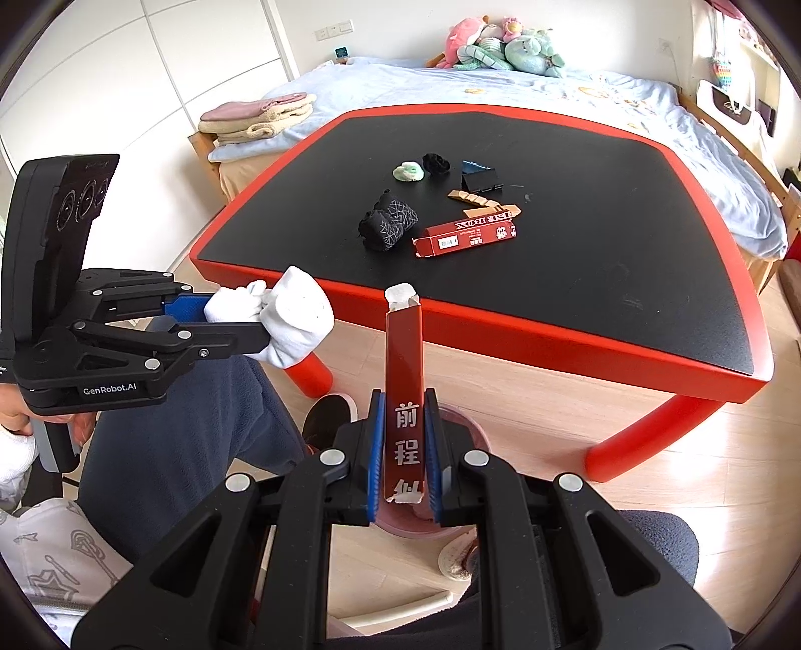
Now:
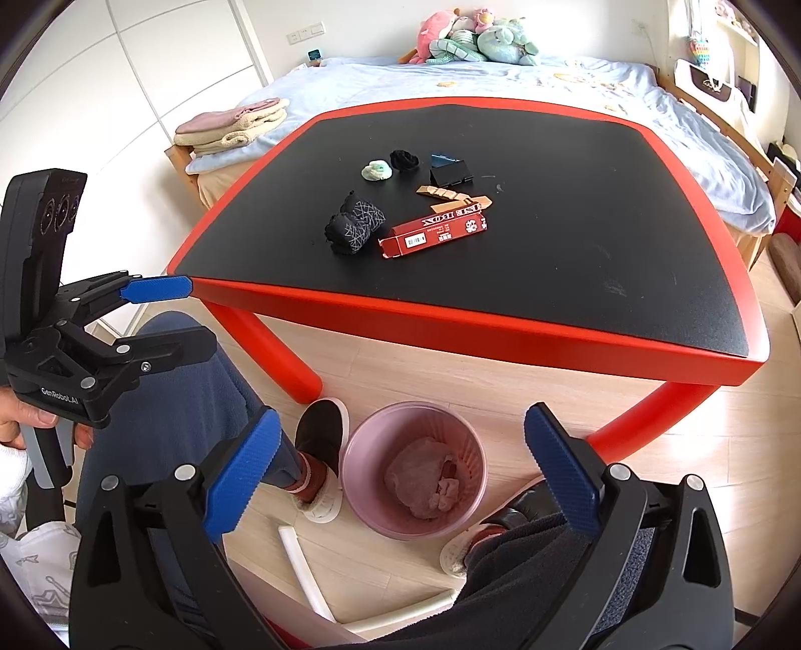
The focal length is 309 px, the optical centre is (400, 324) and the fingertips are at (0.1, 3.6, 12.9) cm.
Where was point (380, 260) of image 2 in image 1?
[411, 259]
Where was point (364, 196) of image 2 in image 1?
[397, 196]
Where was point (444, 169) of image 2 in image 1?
[474, 176]
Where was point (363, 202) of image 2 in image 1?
[397, 202]
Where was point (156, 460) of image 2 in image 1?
[170, 450]
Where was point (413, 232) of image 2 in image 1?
[446, 234]
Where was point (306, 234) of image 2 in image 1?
[337, 230]
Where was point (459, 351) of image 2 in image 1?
[485, 353]
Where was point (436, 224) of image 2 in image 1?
[468, 229]
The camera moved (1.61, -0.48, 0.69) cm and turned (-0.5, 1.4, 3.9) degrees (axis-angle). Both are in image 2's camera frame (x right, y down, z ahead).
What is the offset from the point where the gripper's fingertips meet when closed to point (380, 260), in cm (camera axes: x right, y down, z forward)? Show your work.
Match in image 1: (411, 259)
Lens distortion: small
Corrected for the turn = (411, 259) rotated by (0.5, -1.4, -3.9) degrees = (399, 256)
Shift in x = 399 − 380 = 19 px
Pixels from centre = 399 − 400 = -1 px
Depth = (focal length × move right − pixels from centre × move ahead) ÷ shift = (309 × 1.61 − (-1) × 0.69) ÷ 19 = (497.49 − (-0.69)) ÷ 19 = 498.18 ÷ 19 = 26.2 cm
Right of the camera = (x − centre x) × depth ÷ focal length = (380 − 400) × 26.2 ÷ 309 = -1.7 cm
Down from the camera = (y − centre y) × depth ÷ focal length = (260 − 324) × 26.2 ÷ 309 = -5.4 cm
From the fingertips = (right, down, depth) − fingertips = (-1.7, -5.4, 26.2) − (0.1, 3.6, 12.9) = (-1.8, -9.0, 13.3) cm
Between the fingers? no
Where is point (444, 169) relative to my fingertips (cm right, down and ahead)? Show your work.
Match in image 1: (474, 176)
Lens distortion: too large to triangulate
Depth ≈ 29.1 cm
Right of the camera ≈ 4.6 cm
Down from the camera ≈ -16.1 cm
From the fingertips = (right, down, depth) − fingertips = (4.6, -16.1, 29.1) − (0.1, 3.6, 12.9) = (4.5, -19.7, 16.2) cm
Between the fingers? no
